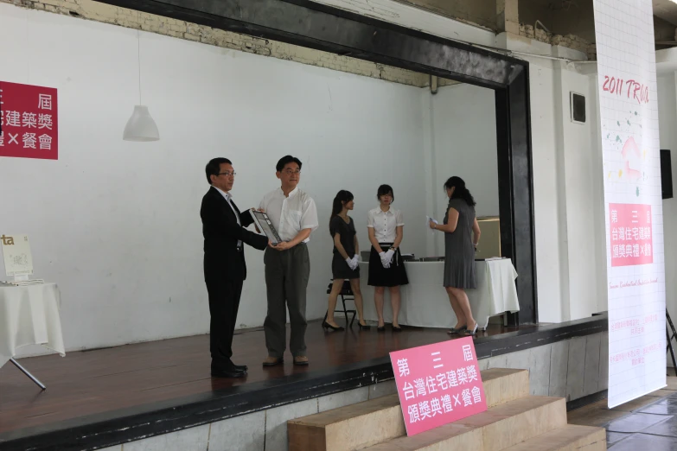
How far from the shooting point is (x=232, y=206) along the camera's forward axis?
4.55m

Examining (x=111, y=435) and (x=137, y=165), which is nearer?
(x=111, y=435)

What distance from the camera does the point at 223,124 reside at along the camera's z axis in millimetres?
7867

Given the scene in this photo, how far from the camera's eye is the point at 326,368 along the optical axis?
4.55m

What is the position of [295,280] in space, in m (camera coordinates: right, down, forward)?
(-0.30, 0.38, 4.86)

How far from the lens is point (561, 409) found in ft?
16.8

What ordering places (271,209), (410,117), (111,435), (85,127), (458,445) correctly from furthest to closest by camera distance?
1. (410,117)
2. (85,127)
3. (271,209)
4. (458,445)
5. (111,435)

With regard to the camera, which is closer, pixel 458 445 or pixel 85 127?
pixel 458 445

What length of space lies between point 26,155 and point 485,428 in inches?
182

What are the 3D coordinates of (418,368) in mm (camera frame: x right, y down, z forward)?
(494, 879, 4293)

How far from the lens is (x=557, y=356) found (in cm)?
642

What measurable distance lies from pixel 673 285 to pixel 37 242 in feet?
23.9

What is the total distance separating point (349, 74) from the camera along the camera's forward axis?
30.9 ft

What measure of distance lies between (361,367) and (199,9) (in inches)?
98.2

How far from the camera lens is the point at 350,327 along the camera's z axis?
7.62 m

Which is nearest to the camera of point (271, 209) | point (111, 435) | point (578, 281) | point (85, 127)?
point (111, 435)

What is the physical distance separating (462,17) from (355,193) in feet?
8.88

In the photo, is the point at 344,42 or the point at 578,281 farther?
the point at 578,281

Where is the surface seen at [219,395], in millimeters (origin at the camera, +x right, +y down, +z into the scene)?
(-637, 907, 3732)

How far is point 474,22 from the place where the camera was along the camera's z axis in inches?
319

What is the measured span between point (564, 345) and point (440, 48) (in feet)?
9.70

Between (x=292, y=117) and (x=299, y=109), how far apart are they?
0.56ft

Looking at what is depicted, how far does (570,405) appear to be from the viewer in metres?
6.54
